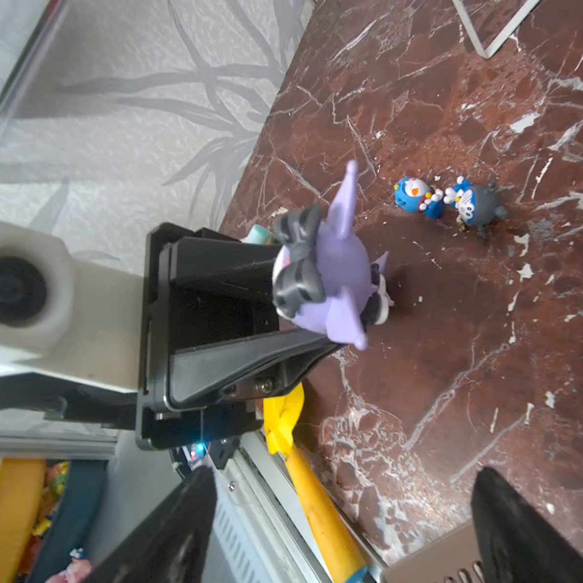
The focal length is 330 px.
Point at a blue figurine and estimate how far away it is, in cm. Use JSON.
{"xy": [414, 195], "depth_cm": 29.6}
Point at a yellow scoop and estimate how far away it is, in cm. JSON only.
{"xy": [339, 551], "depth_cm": 23.9}
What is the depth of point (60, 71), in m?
0.531
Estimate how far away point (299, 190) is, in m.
0.494
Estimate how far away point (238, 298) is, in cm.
17.5
